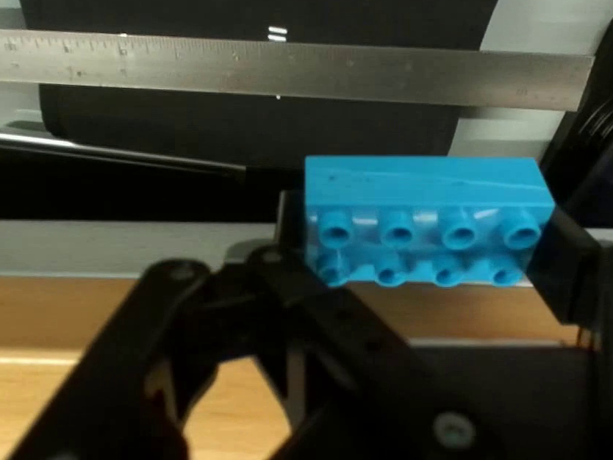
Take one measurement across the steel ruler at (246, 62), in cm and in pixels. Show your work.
Real size ≈ 2.6 cm
Edge pixels: (245, 93), (247, 41)
Apparent size = sqrt((247 - 245)^2 + (93 - 41)^2) = 52 px
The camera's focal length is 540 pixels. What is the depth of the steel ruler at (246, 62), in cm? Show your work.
Depth = focal length * real size / apparent size = 540 * 2.6 / 52 = 27.0 cm
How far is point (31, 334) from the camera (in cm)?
19.0
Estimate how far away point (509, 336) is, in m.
0.184
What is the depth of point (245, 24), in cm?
25.4
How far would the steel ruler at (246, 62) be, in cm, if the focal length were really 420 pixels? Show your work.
Depth = focal length * real size / apparent size = 420 * 2.6 / 52 = 21.0 cm
